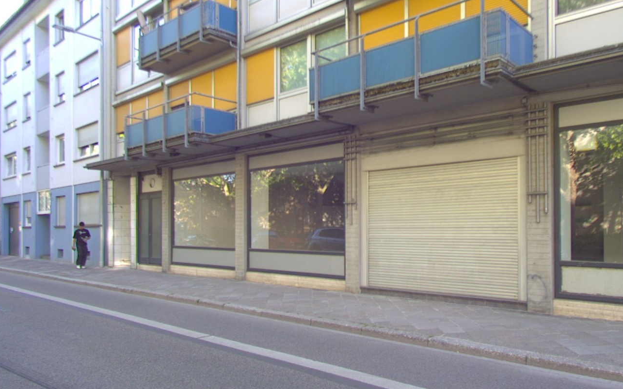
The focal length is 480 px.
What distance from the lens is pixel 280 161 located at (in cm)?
1237

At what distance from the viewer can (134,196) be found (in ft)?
57.6

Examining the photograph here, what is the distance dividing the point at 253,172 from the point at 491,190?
696 centimetres

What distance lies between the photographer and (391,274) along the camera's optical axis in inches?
387

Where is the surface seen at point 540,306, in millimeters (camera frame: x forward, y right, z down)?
(7606, 3724, 1771)

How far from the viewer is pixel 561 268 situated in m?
7.43

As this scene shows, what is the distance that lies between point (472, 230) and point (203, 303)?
224 inches

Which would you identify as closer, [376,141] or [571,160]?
[571,160]

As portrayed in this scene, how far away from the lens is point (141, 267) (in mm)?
17232

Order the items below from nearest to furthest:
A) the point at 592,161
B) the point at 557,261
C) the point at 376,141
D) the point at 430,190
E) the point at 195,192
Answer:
the point at 557,261 < the point at 430,190 < the point at 376,141 < the point at 592,161 < the point at 195,192

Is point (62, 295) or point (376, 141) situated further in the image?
point (62, 295)

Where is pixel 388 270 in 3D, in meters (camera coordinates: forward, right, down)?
(9.88, 1.60, 1.52)

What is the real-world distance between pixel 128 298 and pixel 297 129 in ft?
18.6

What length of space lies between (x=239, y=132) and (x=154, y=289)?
445cm

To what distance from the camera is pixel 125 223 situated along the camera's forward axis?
19168 millimetres

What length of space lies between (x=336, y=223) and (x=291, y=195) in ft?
9.91

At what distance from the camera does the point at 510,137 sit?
8.24 metres

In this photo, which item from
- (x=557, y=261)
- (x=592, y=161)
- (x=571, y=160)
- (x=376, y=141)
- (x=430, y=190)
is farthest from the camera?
(x=592, y=161)

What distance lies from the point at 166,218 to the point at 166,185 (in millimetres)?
1042

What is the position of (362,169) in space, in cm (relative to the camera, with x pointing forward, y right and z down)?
(1048, 113, -51)

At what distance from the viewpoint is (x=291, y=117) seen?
12164mm

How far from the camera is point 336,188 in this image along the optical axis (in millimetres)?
21980

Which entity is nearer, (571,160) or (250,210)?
(571,160)
